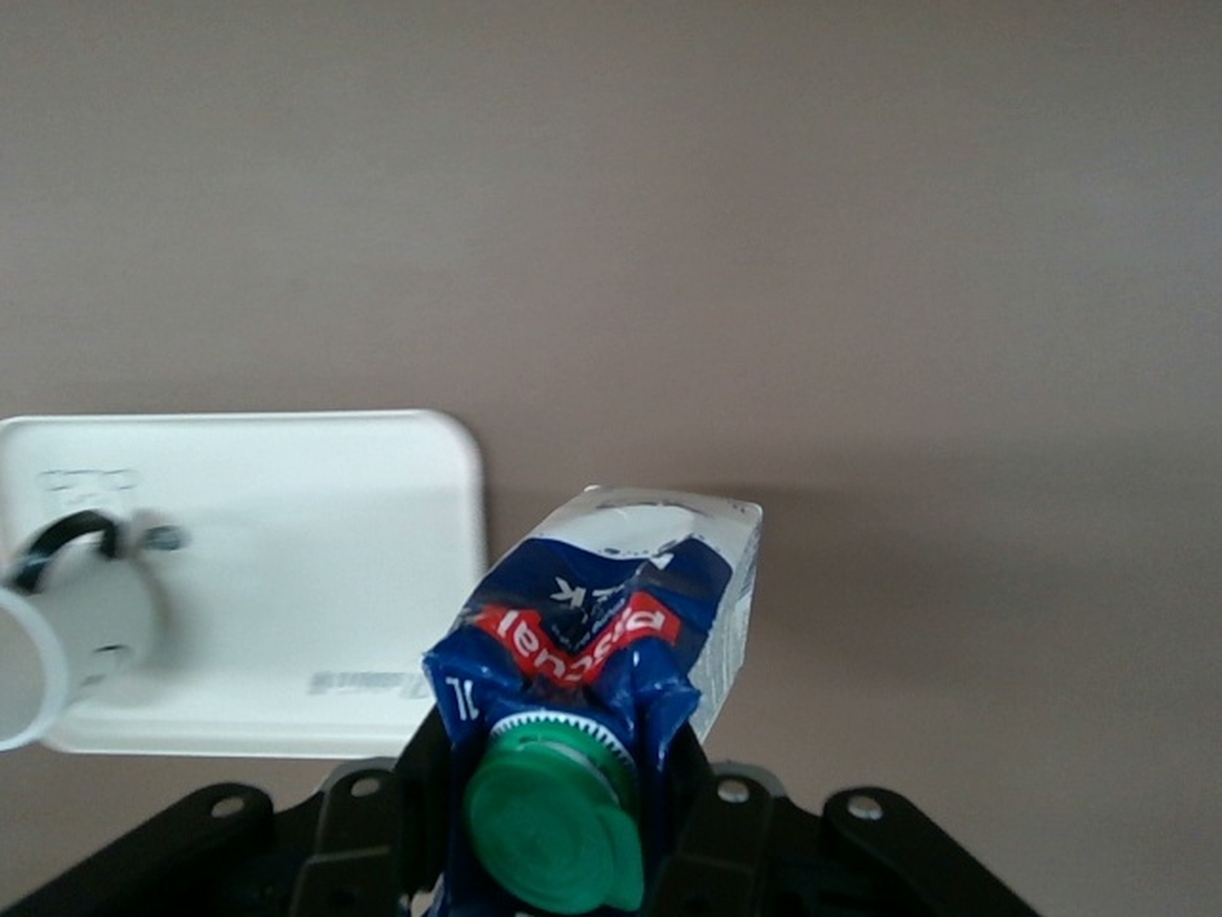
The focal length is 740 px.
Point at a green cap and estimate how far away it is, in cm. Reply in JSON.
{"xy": [548, 803], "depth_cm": 11.7}
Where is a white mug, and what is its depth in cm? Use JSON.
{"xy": [79, 616], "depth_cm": 40.3}
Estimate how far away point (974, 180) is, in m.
0.393
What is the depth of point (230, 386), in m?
0.439
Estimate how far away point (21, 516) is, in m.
0.460
